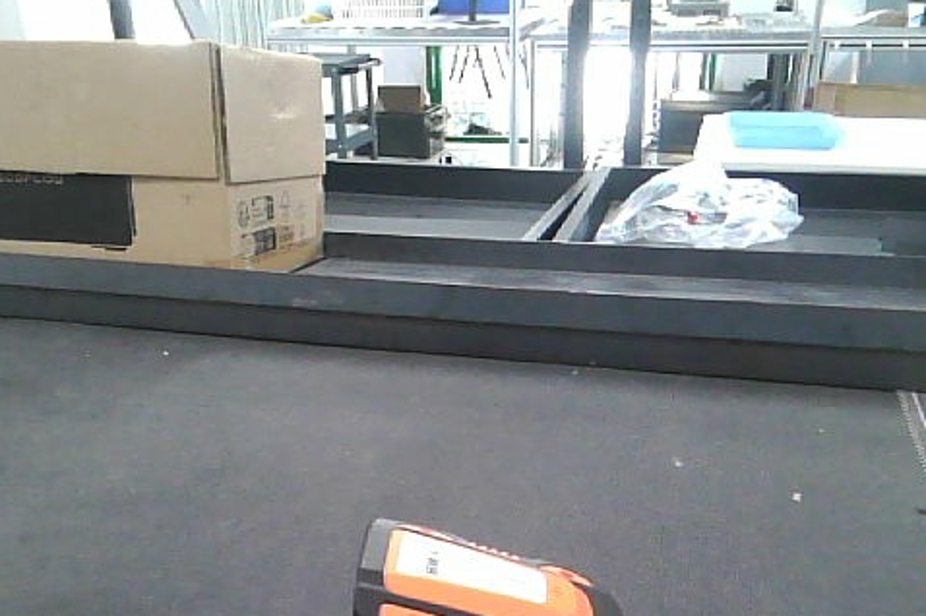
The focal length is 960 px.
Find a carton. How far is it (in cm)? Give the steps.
Location: (76, 128)
Edge pixels: (80, 255), (86, 41)
Apparent span = sqrt((86 - 80)^2 + (255 - 41)^2) = 214 px
Physical span: about 22.8 cm
Distance = focal length * physical span / apparent span = 960 * 22.8 / 214 = 102.3 cm
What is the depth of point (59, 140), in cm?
103.0
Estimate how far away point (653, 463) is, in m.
0.776
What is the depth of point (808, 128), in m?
2.161
